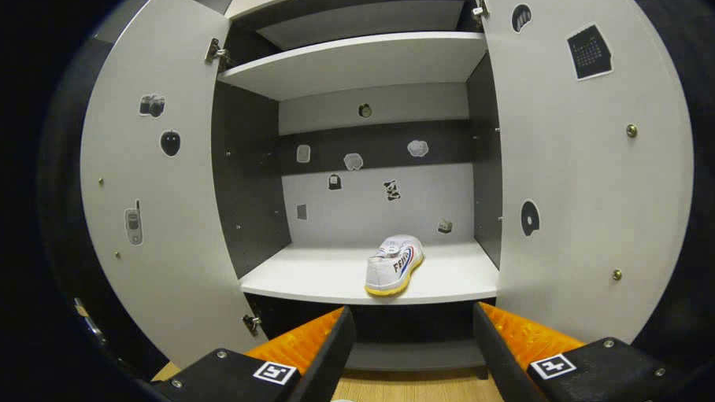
Input: Can you tell how far the point at (567, 272) is from the camera? Tell me briefly.
Output: About 0.145 m from the camera.
Input: Checking: how far is the shoe cabinet at (368, 58) from my camera right now? Tell me briefly.
Output: Around 0.399 m.
Input: I'd like the distance from the camera to the point at (398, 153). Tell me briefly.
Output: Estimated at 0.608 m.
